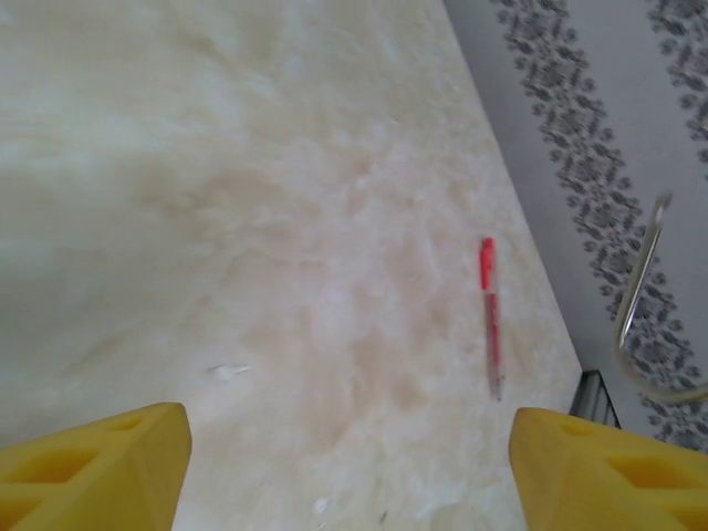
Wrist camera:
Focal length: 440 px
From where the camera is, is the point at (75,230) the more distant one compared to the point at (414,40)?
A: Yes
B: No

B: No

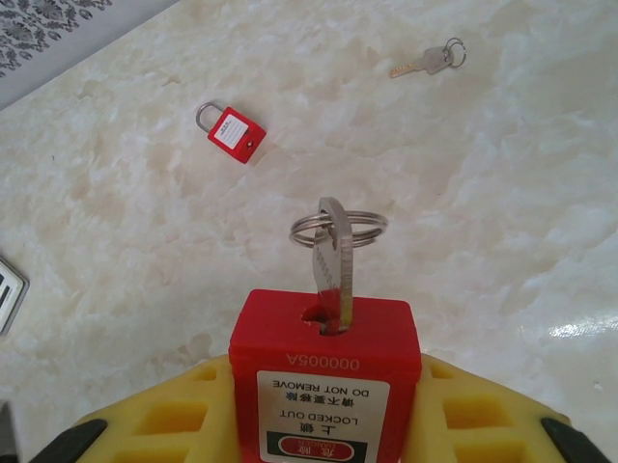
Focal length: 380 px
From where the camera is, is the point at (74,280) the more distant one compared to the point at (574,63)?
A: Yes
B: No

A: Yes

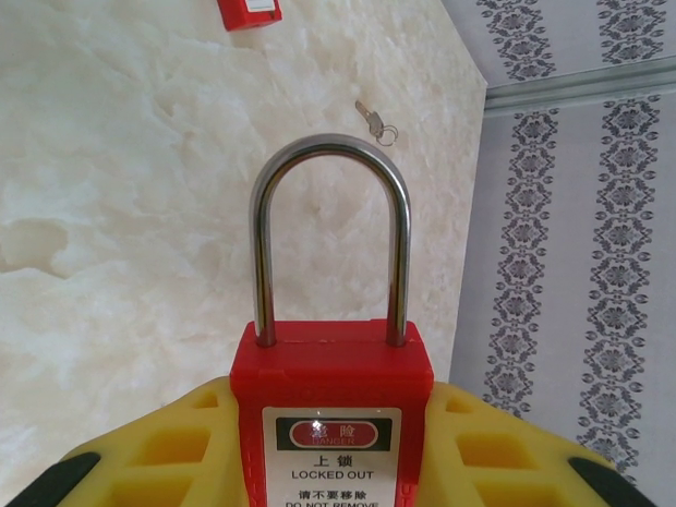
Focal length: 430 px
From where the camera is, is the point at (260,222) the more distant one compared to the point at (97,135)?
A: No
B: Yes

A: No

